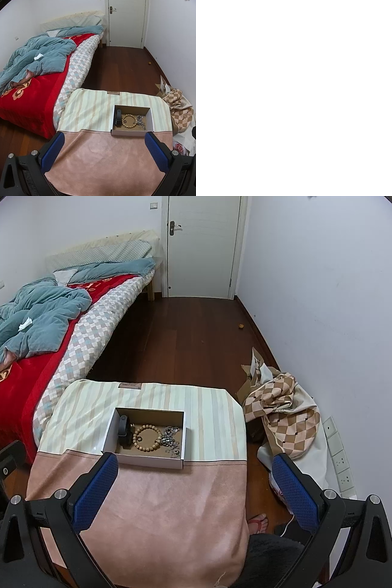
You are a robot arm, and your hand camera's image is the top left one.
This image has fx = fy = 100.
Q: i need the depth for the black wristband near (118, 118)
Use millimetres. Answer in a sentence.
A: From where the picture was taken, the black wristband near (118, 118) is about 409 millimetres away.
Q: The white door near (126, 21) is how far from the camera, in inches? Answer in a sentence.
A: The camera sees the white door near (126, 21) at a depth of 61.5 inches.
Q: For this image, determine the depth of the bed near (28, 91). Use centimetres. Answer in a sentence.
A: Measured from the camera, the bed near (28, 91) is 56.3 centimetres away.
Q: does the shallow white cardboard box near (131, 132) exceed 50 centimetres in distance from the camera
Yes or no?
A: No.
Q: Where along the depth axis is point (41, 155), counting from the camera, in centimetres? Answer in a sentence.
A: The distance between the lens and point (41, 155) is 6.3 centimetres.
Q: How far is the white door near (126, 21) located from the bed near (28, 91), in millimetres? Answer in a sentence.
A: The white door near (126, 21) and the bed near (28, 91) are 2187 millimetres apart.
